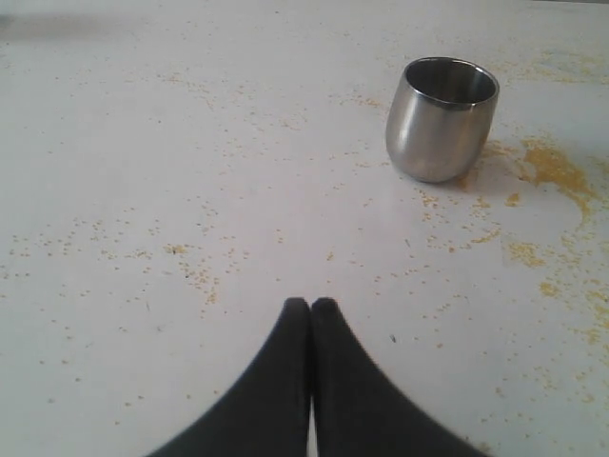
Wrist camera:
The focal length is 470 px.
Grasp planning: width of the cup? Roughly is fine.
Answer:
Around 7 cm.
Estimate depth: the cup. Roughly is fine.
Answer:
Around 35 cm.
